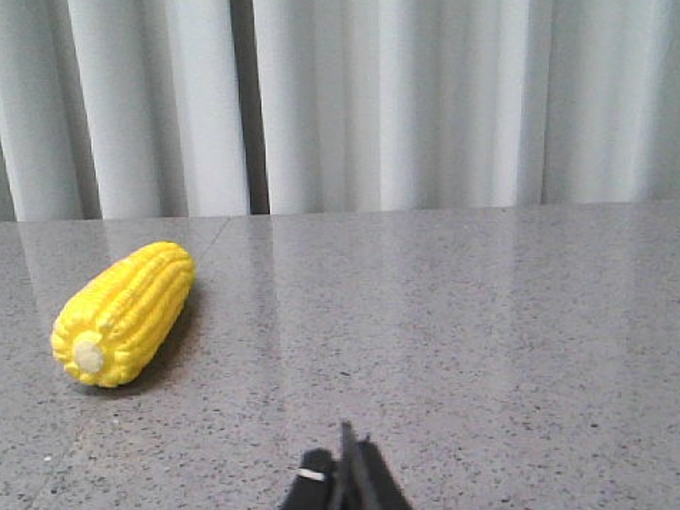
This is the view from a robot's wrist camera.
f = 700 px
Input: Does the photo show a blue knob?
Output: no
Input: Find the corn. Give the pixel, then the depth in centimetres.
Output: [126, 312], 36.0 cm
